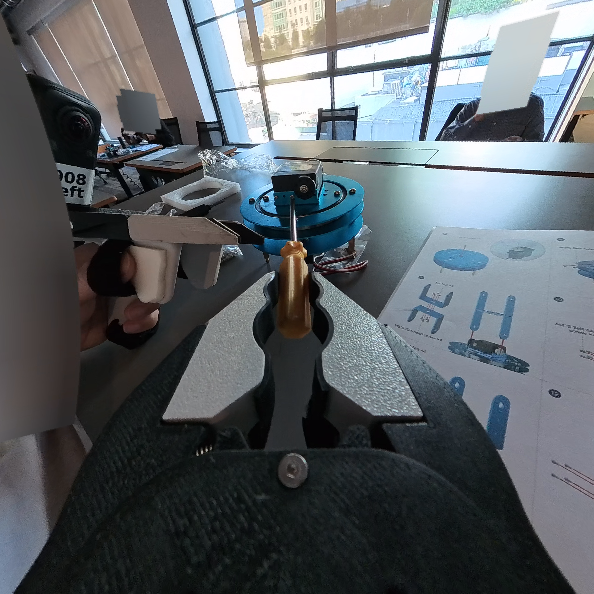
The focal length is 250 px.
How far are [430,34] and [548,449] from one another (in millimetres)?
3776

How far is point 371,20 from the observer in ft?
8.734

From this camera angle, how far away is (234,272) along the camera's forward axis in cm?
29.6

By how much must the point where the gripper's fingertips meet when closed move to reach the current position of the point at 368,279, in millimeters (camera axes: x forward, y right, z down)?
(102, 75, -5)

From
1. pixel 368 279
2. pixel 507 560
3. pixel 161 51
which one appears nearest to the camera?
pixel 507 560

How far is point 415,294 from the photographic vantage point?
0.228m

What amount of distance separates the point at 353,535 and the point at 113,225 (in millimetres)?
180

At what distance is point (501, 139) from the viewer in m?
1.646

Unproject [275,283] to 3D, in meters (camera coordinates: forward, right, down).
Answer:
(0.128, -0.011, -0.007)

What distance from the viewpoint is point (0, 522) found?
0.471 feet

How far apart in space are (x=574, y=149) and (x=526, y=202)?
0.242 meters

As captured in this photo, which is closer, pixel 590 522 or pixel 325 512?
pixel 325 512

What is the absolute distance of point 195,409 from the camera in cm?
6.6

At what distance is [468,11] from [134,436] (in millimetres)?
3793

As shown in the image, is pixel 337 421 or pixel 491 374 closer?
pixel 337 421

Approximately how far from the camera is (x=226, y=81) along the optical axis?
4108 mm

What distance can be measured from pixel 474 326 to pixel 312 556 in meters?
0.203

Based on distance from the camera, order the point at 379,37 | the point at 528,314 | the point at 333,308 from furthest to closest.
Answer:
the point at 379,37, the point at 528,314, the point at 333,308

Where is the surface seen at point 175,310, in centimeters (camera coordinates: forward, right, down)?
(26.1, -12.7, 1.4)

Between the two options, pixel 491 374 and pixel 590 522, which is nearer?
pixel 590 522

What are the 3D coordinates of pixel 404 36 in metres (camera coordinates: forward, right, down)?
(2.585, 1.118, -2.707)

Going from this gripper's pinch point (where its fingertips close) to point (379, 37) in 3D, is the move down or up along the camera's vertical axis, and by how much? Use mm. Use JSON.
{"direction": "up", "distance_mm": 2804}

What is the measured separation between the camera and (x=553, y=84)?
225.6cm

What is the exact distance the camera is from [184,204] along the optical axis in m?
0.450

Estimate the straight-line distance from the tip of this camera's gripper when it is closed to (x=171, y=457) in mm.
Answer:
112

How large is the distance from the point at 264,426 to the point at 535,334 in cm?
19.7

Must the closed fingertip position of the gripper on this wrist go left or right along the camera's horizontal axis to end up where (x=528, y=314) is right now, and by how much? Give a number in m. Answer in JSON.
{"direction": "right", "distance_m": 0.175}
